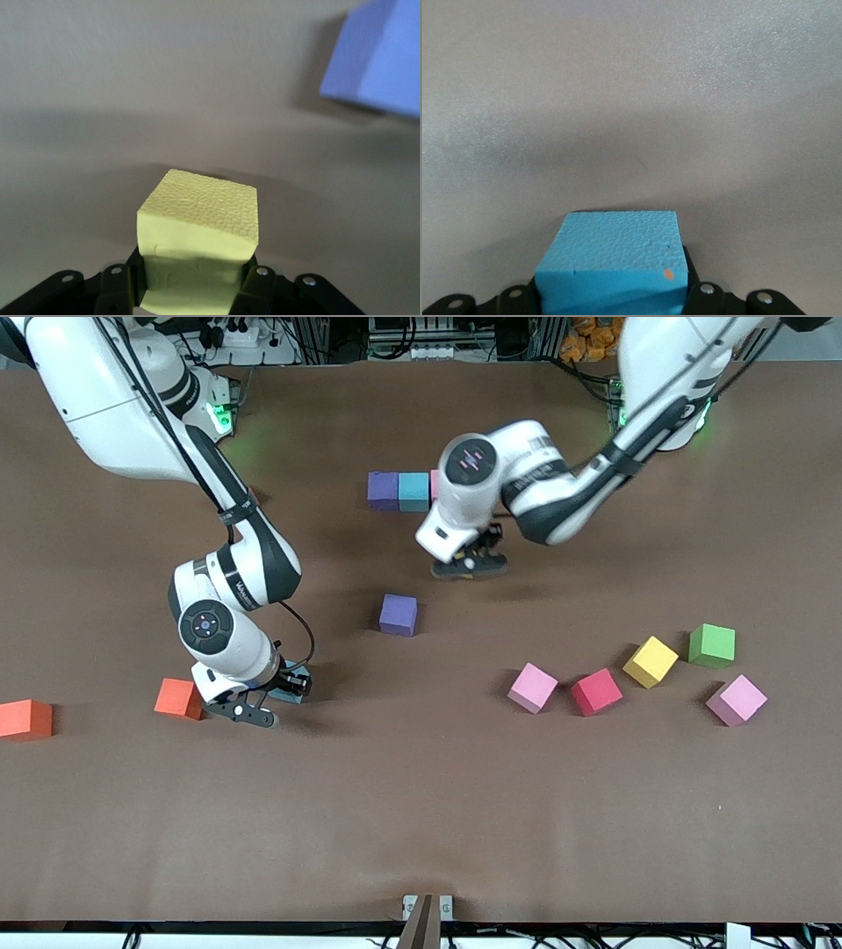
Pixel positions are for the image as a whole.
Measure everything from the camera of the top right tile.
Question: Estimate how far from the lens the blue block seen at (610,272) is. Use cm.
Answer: Looks like 11.4cm.

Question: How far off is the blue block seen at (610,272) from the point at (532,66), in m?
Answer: Straight line: 0.110m.

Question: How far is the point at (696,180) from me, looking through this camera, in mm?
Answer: It's roughly 166mm from the lens.

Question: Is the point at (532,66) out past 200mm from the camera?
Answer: No.

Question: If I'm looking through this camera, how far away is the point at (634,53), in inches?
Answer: 6.1in.

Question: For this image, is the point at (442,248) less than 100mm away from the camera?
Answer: No.

